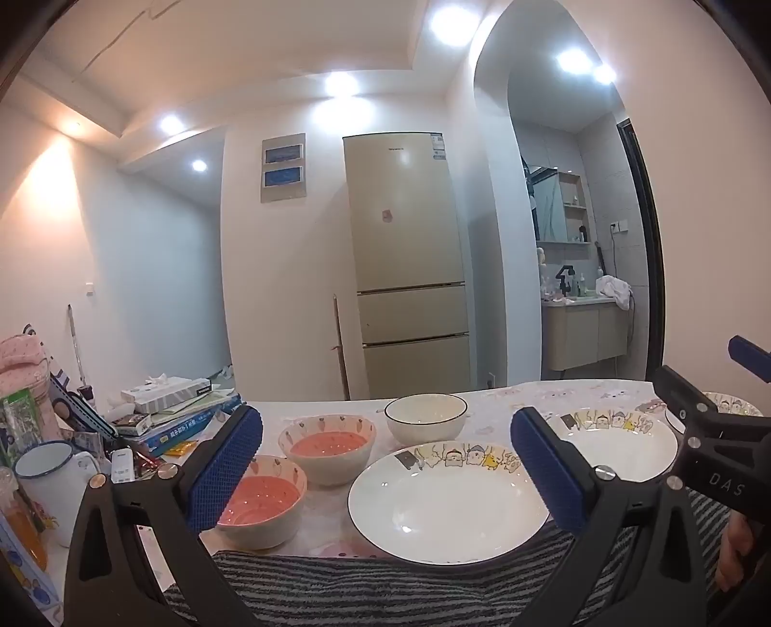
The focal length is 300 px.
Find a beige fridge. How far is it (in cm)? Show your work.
Pixel: (410, 286)
Endpoints: (356, 268), (461, 258)
Size in pixels = √((461 - 356)² + (268 - 258)²) = 105 px
True size ≈ 51.1 cm
Depth = focal length · true size / size in pixels = 300 · 51.1 / 105 = 146.0 cm
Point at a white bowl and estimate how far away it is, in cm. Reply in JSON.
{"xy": [330, 447], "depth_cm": 38.5}
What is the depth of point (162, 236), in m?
2.468
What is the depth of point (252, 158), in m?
1.734
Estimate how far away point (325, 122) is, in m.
1.748
